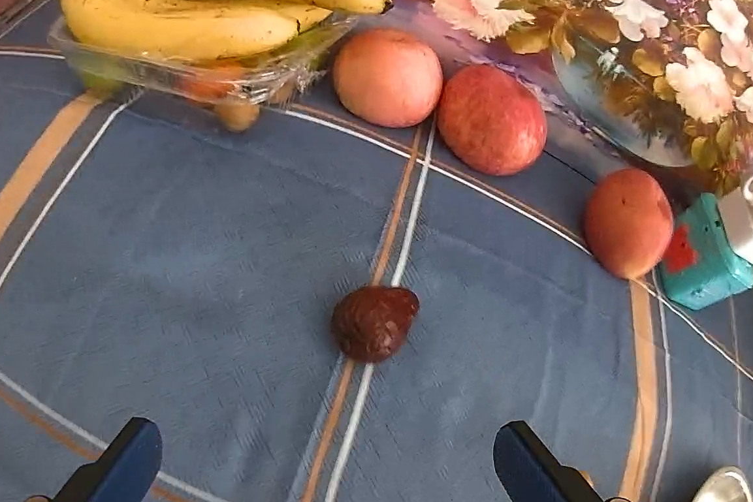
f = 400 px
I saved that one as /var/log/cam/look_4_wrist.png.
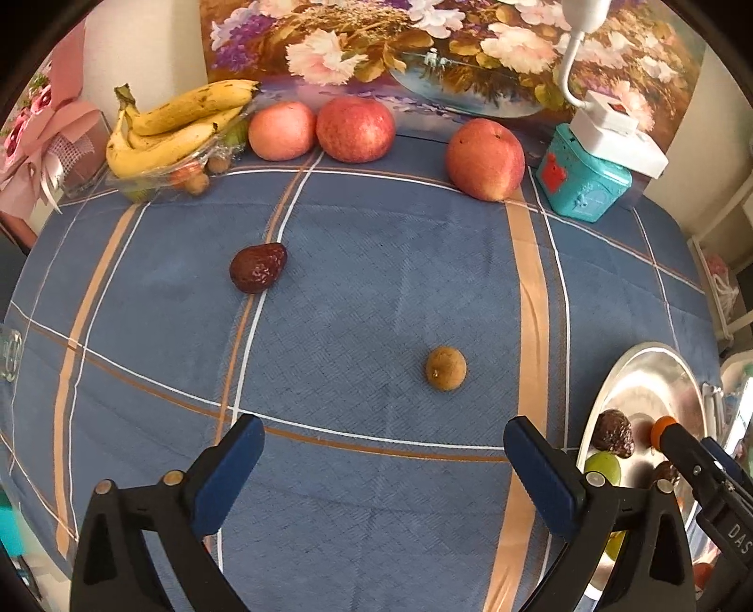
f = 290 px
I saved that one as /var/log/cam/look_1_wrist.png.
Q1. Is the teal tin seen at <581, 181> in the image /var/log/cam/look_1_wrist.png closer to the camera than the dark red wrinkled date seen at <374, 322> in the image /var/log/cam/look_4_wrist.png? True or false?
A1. false

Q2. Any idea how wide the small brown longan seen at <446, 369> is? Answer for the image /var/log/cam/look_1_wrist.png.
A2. about 1.0 inches

